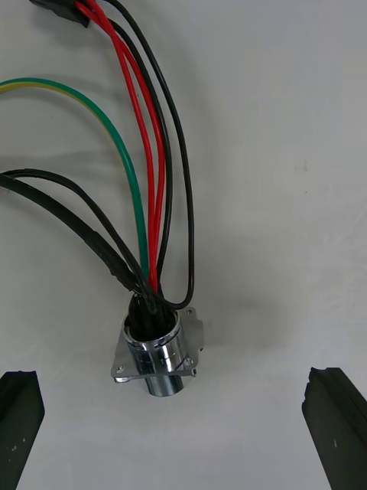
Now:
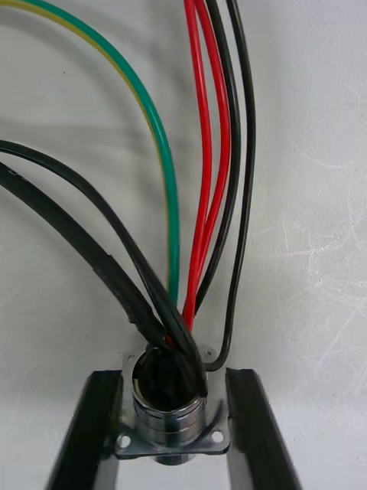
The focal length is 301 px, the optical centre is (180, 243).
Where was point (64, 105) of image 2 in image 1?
[65, 142]
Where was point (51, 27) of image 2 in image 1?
[51, 95]
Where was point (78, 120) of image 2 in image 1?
[75, 150]
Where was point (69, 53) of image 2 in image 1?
[64, 108]
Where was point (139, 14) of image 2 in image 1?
[103, 74]
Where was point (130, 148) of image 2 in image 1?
[111, 163]
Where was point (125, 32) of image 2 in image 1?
[96, 87]
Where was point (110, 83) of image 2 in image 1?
[91, 122]
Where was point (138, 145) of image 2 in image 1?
[115, 160]
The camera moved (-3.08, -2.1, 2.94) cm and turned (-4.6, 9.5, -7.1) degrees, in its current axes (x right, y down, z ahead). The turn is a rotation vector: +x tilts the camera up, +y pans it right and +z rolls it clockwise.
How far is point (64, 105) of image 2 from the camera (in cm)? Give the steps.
Same point in image 1: (65, 142)
Lens distortion: small
Corrected for the turn = (65, 142) rotated by (4.6, -9.5, 7.1) degrees = (15, 86)
Parallax in x = 15 − 64 = -49 px
Pixels from centre = 15 − 180 = -165 px
Depth = (focal length × move right − pixels from centre × move ahead) / parallax = (301 × (-3.08) − (-165) × 2.94) / (-49) = (-927.08 − (-485.1)) / (-49) = -441.98 / (-49) = 9.0 cm
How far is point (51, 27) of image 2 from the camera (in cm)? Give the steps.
Same point in image 1: (51, 95)
Lens distortion: small
Corrected for the turn = (51, 95) rotated by (4.6, -9.5, 7.1) degrees = (3, 28)
Parallax in x = 3 − 51 = -48 px
Pixels from centre = 3 − 180 = -177 px
Depth = (focal length × move right − pixels from centre × move ahead) / parallax = (301 × (-3.08) − (-177) × 2.94) / (-48) = (-927.08 − (-520.38)) / (-48) = -406.7 / (-48) = 8.5 cm
